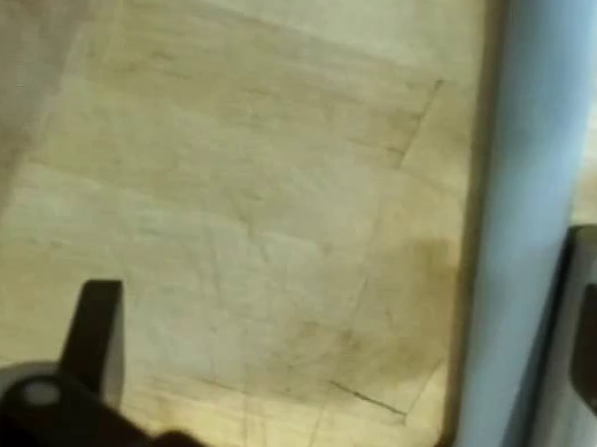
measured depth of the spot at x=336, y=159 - 19.4cm
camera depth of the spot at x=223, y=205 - 19.7cm
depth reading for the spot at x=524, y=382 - 22.4cm
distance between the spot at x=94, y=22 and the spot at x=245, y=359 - 9.6cm
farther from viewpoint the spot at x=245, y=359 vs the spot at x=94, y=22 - The spot at x=245, y=359
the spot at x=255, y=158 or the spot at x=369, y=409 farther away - The spot at x=369, y=409
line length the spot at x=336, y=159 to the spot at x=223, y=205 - 2.8cm
